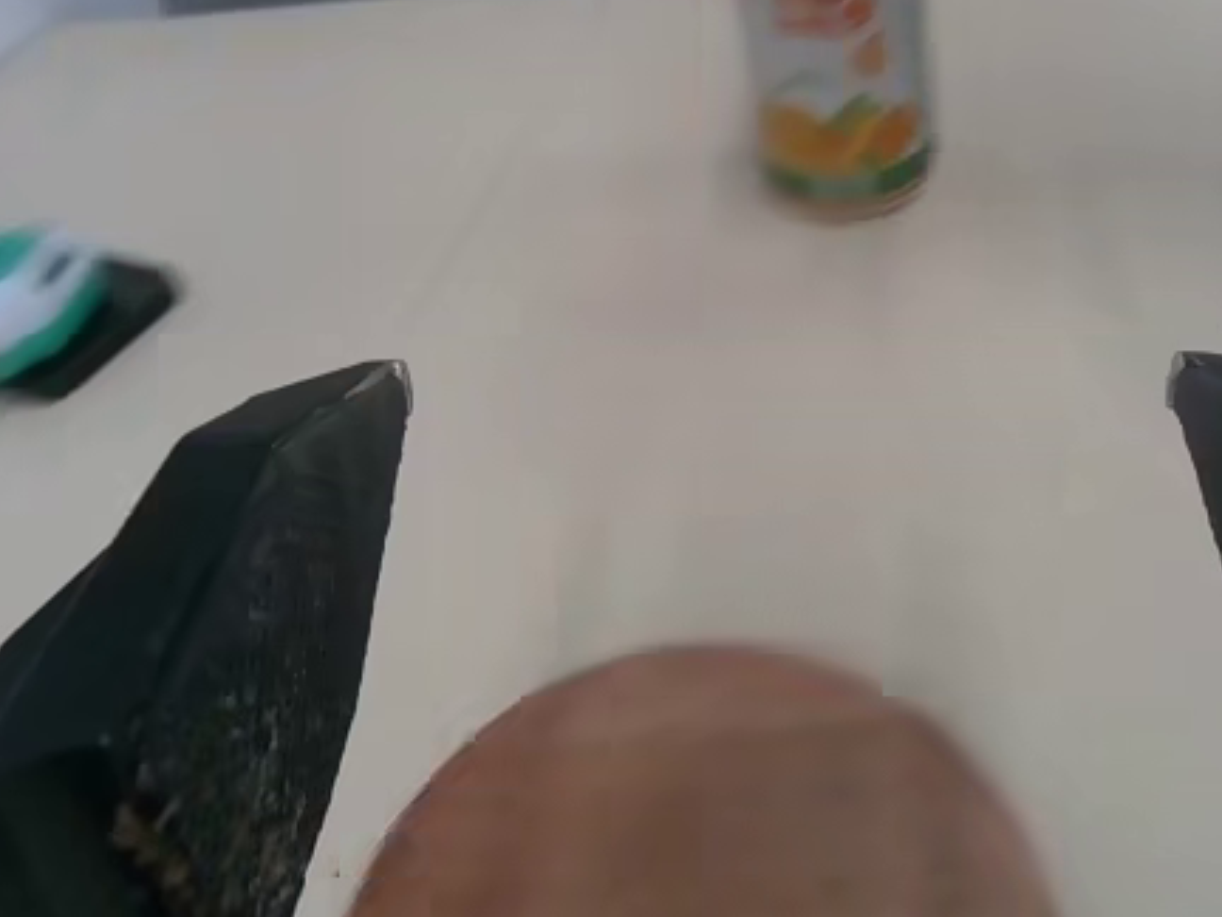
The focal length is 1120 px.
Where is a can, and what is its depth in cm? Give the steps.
Pixel: (835, 35)
Edges: (747, 41), (922, 30)
Size in the image = sqrt((922 - 747)^2 + (41 - 30)^2) = 175 px
Real size: about 6.0 cm
Depth = focal length * real size / size in the image = 1120 * 6.0 / 175 = 38.4 cm
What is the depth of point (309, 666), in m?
0.076
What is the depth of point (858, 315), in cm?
38.9
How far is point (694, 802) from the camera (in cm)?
23.8
